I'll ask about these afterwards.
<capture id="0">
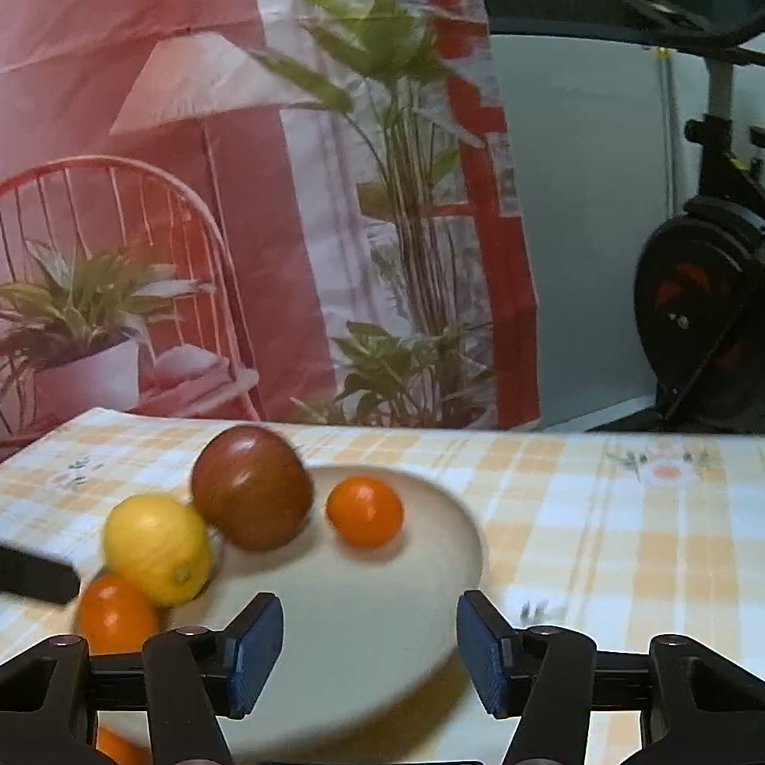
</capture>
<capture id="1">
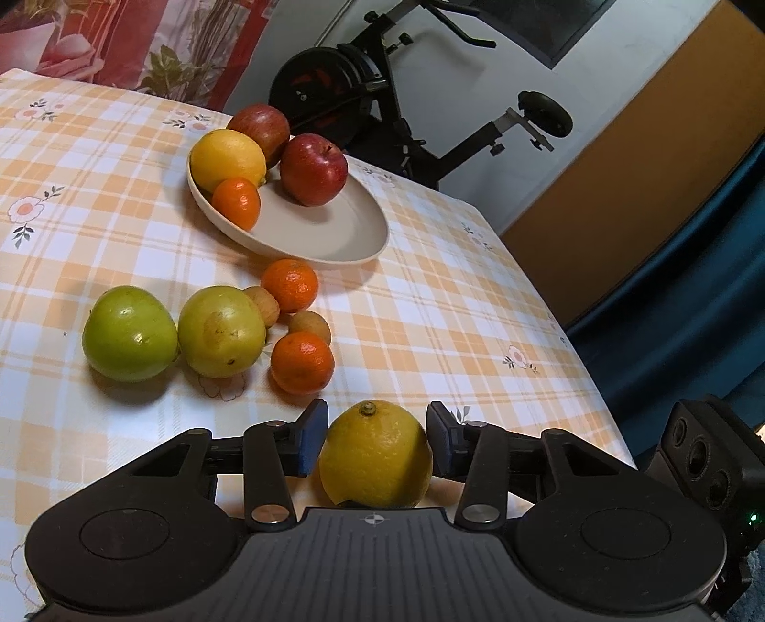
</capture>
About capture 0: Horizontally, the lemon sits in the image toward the left.
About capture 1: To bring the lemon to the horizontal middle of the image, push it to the right.
